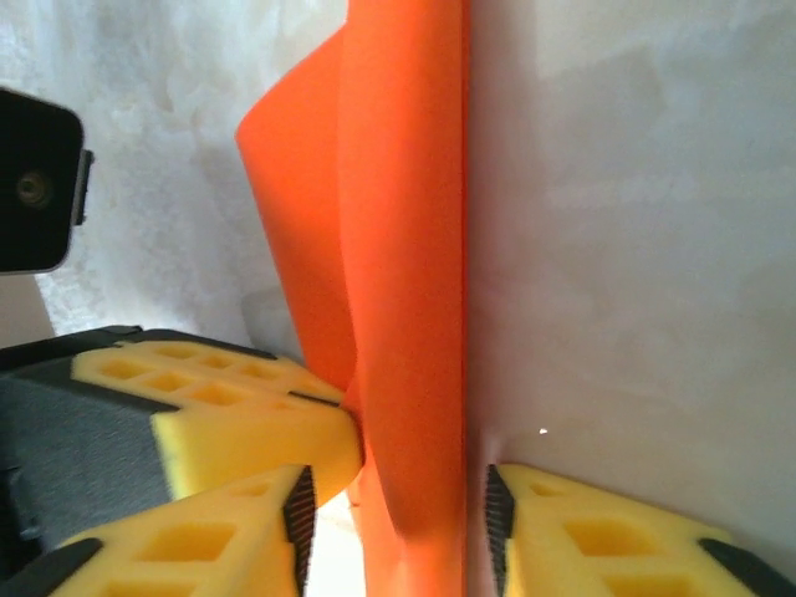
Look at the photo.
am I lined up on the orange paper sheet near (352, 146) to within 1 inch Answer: no
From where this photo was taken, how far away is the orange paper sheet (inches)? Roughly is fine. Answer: 3
